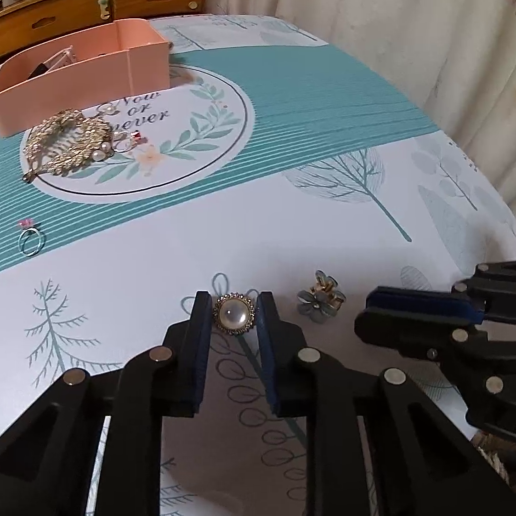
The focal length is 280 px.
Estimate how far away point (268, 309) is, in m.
0.105
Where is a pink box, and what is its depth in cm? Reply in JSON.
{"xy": [121, 56], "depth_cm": 19.2}
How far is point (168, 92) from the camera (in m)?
0.234
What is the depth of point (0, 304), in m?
0.115
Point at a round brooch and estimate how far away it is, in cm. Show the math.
Location: (231, 309)
Endpoints: (233, 292), (233, 334)
Size in the image = 334 - 292 = 42 px
Physical size ~ 2.0 cm
Depth = focal length * physical size / size in the image = 280 * 2.0 / 42 = 13.3 cm
